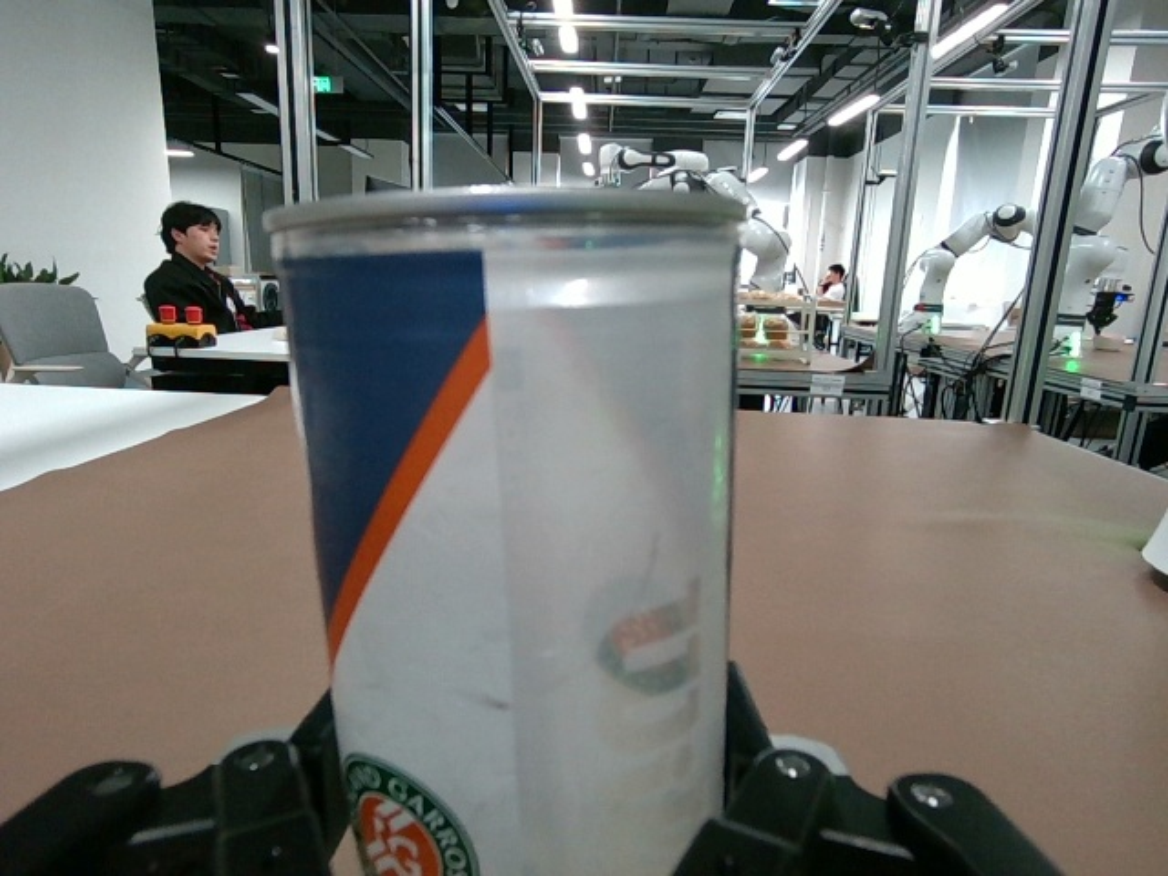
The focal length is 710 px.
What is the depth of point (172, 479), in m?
0.68
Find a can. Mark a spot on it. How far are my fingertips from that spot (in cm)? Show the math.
Where the fingertips would meet: pixel (545, 713), depth: about 16.4 cm
Can: pixel (513, 354), depth: about 8.4 cm
Forward = object depth - fingertip depth = 8.4 - 16.4 = -8.0 cm
Right of the fingertips: about 0.1 cm
Down from the fingertips: about -7.3 cm
Straight-line distance = sqrt(forward^2 + right^2 + down^2) = sqrt((-8.0)^2 + 0.1^2 + (-7.3)^2) = 10.8 cm
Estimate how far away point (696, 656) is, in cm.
10.4
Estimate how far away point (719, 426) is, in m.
0.10
